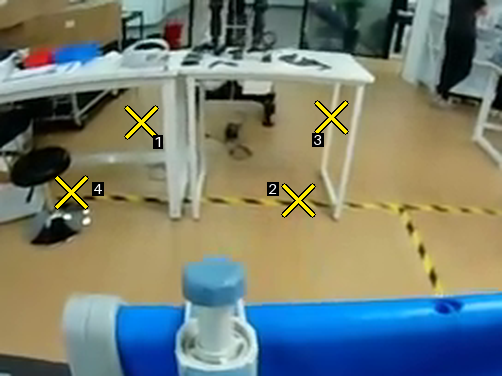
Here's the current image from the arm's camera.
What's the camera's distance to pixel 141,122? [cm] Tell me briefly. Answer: Close to 299 cm.
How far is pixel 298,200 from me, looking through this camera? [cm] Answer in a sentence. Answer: It's about 209 cm away.
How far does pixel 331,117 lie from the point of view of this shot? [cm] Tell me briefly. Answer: About 213 cm.
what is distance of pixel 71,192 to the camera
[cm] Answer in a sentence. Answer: The depth is 216 cm.
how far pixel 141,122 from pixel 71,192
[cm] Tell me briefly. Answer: Around 101 cm, point to point.
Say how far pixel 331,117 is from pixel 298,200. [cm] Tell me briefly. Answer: 50 cm
